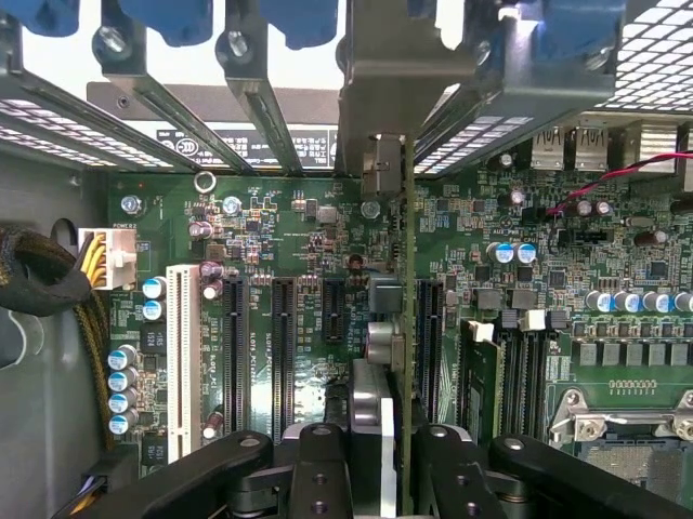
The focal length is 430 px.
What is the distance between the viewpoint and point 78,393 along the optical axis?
0.17 meters

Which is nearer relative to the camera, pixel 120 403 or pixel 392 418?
pixel 392 418

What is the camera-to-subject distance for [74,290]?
0.445 feet

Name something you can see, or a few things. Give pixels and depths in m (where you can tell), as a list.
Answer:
- circuit board (304,227): 0.181 m
- motherboard (314,282): 0.182 m
- gpu (406,270)

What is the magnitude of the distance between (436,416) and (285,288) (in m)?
0.09

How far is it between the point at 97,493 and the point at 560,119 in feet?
0.64

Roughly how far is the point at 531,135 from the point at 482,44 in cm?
4.2

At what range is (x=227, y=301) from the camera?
0.18 metres

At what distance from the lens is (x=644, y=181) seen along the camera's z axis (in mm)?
173

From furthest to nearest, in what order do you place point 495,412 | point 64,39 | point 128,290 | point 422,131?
1. point 128,290
2. point 495,412
3. point 422,131
4. point 64,39

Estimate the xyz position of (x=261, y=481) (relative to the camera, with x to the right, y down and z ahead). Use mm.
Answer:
(-18, 47, 92)

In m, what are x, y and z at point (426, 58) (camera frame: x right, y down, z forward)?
(0.014, -0.035, 0.073)

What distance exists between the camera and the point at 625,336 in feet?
0.62

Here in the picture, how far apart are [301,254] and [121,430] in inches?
4.08

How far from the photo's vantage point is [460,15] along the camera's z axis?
7.1 cm

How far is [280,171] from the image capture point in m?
0.17

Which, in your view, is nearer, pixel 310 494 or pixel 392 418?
pixel 310 494

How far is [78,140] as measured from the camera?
11.9cm
